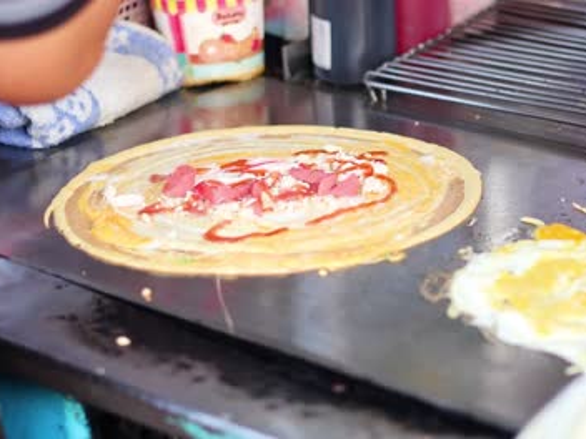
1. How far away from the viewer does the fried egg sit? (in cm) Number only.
126
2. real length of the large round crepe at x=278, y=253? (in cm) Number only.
35
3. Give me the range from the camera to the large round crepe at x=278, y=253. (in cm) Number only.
135
